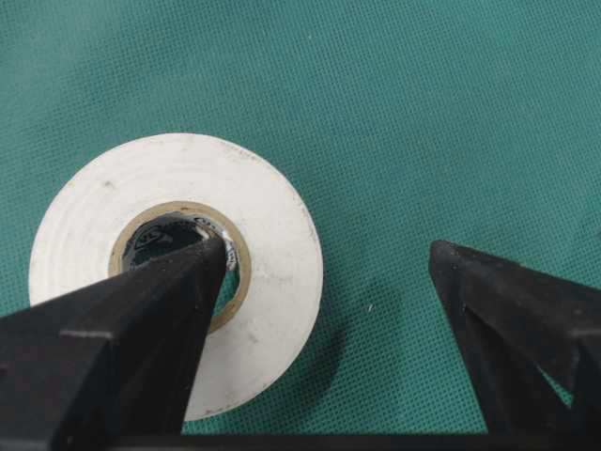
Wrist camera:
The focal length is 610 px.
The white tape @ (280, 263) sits 16.0 cm from the camera.
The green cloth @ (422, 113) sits 19.5 cm from the camera.
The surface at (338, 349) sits 17.7 cm from the camera.
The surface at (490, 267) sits 12.1 cm from the camera.
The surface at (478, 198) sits 19.1 cm from the camera.
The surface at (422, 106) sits 19.5 cm from the camera.
